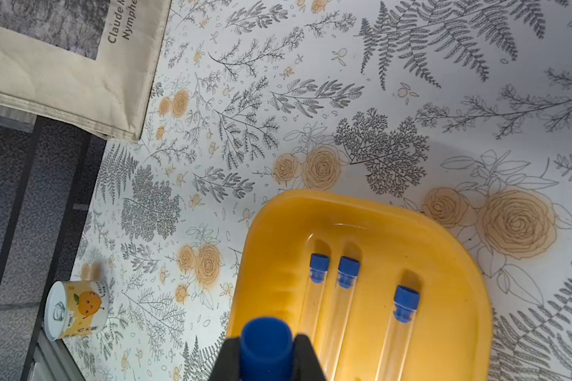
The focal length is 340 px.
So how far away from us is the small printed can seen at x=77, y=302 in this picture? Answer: I'd say 19 in.
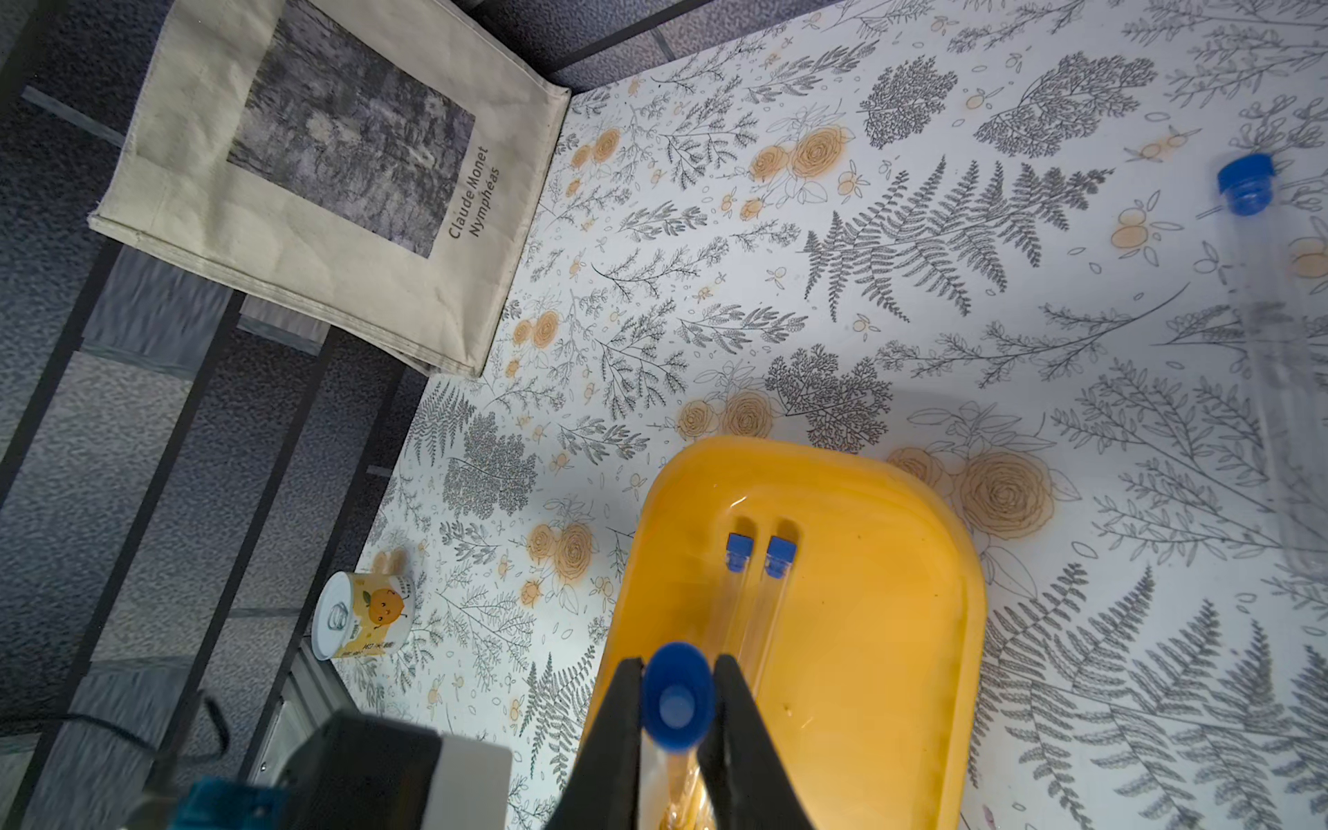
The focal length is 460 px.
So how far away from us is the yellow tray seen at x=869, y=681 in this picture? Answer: I'd say 9 in.
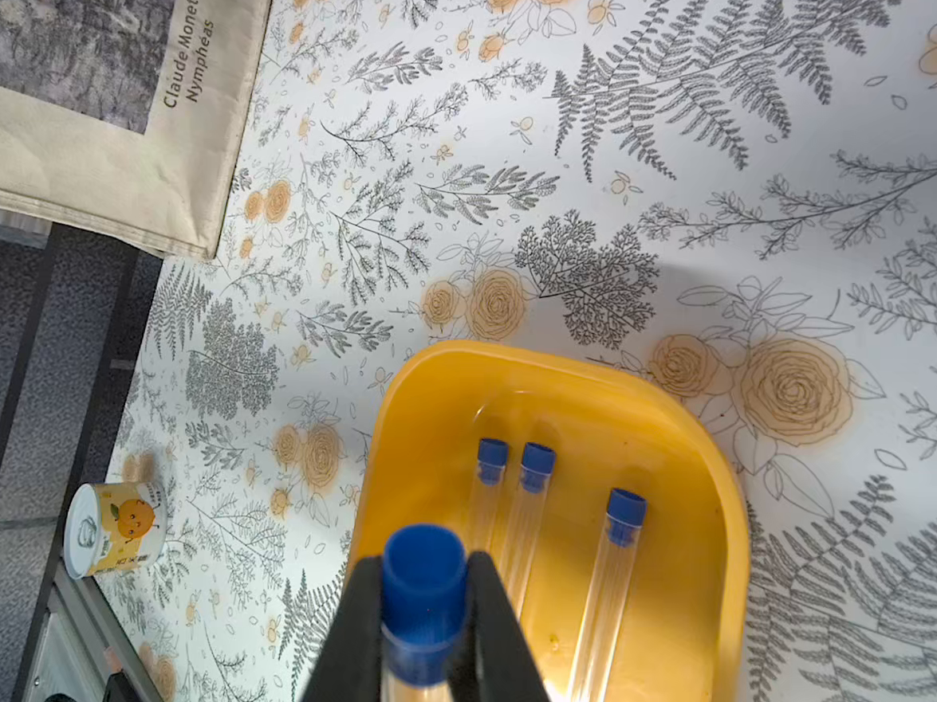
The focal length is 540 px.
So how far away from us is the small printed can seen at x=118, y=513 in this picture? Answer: I'd say 19 in.
